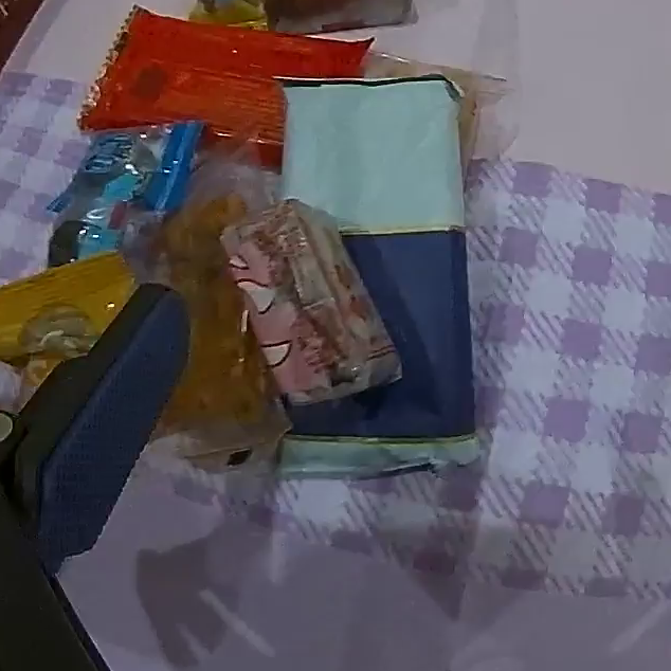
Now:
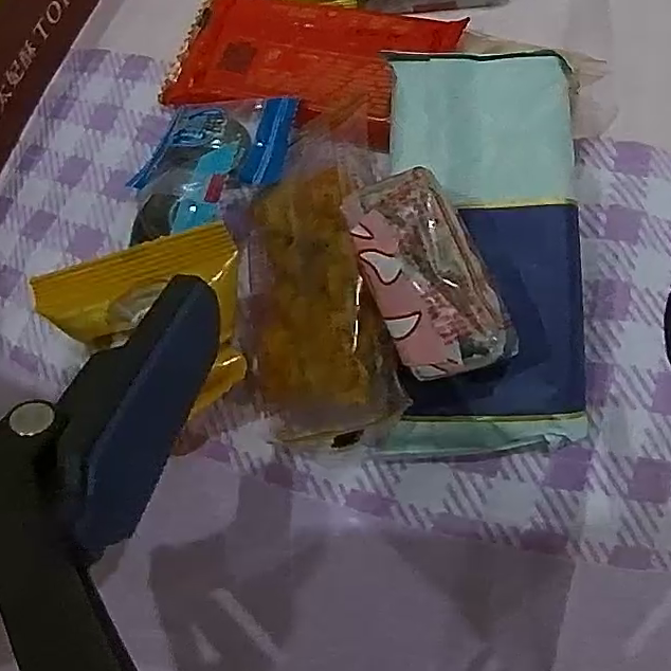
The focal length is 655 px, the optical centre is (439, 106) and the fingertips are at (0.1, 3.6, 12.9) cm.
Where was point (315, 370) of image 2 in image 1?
[209, 392]
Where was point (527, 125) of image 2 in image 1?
[413, 151]
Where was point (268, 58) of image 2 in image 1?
[178, 82]
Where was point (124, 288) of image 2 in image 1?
[33, 312]
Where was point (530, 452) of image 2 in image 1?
[421, 473]
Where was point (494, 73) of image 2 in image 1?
[381, 99]
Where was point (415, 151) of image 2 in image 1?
[303, 178]
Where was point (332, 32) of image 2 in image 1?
[241, 54]
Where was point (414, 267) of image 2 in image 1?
[285, 297]
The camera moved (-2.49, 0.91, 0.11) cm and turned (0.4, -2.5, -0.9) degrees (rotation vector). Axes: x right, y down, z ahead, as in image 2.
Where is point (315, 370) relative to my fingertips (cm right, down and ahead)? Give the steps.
Match in image 1: (209, 392)
Lens distortion: too large to triangulate
Estimated depth ≈ 16.1 cm
Right of the camera ≈ -3.3 cm
Down from the camera ≈ 7.0 cm
From the fingertips = (right, down, depth) − fingertips = (-3.3, 7.0, 16.1) − (0.1, 3.6, 12.9) = (-3.4, 3.4, 3.2) cm
Is that point where the fingertips would close? no
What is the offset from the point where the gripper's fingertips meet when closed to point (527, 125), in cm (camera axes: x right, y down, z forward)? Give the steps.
Match in image 1: (413, 151)
Lens distortion: small
Without the rotation = (413, 151) rotated by (-0.4, 2.5, 0.9) degrees = (441, 155)
Shift in x = 441 − 527 = -86 px
Pixels from centre = 441 − 439 = 2 px
Depth = (focal length × move right − pixels from centre × move ahead) / shift = (655 × (-2.49) − 2 × 0.11) / (-86) = (-1630.95 − 0.22) / (-86) = -1631.17 / (-86) = 19.0 cm
Right of the camera = (x − centre x) × depth / focal length = (527 − 439) × 19.0 / 655 = 2.6 cm
Down from the camera = (y − centre y) × depth / focal length = (125 − 106) × 19.0 / 655 = 0.6 cm
From the fingertips = (right, down, depth) − fingertips = (2.6, 0.6, 19.0) − (0.1, 3.6, 12.9) = (2.5, -3.0, 6.1) cm
Is that point where the fingertips would close? no
